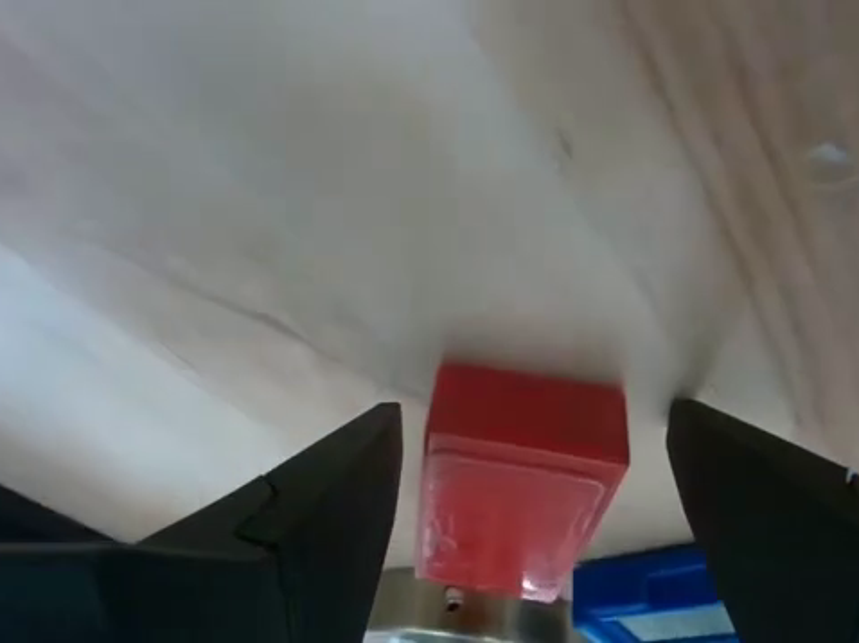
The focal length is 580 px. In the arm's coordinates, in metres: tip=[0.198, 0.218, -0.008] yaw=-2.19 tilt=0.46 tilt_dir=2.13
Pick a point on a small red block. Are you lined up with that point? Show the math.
Small red block: at (523, 467)
Spot straight below the gripper: (544, 427)
Offset right in the picture ≈ -0.002 m
Offset up in the picture ≈ 0.000 m
Picture right, in the arm's axes = (cos(yaw), sin(yaw)) = (cos(-2.19), sin(-2.19)) = (-0.580, -0.814)
Picture up, in the arm's axes = (-sin(yaw), cos(yaw)) = (0.814, -0.580)
Move = offset right × picture right + offset up × picture up = -0.002 × (-0.580, -0.814) + 0.000 × (0.814, -0.580) = (0.001, 0.002) m
Target = tip + move = (0.198, 0.218) + (0.001, 0.002) = (0.199, 0.220) m
Length of the move = √(0.001² + 0.002²) = 0.002 m
Lined up (within 0.02 m)? 0.002 < 0.02, so yes
